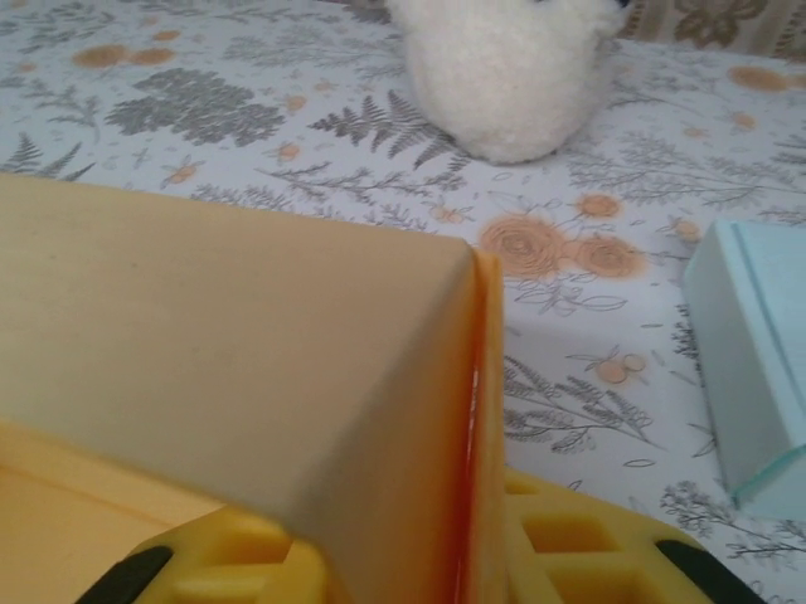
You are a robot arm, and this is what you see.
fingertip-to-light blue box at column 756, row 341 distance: 13.7 centimetres
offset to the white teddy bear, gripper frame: 4.7 centimetres to the right, 7.6 centimetres up and 19.0 centimetres forward
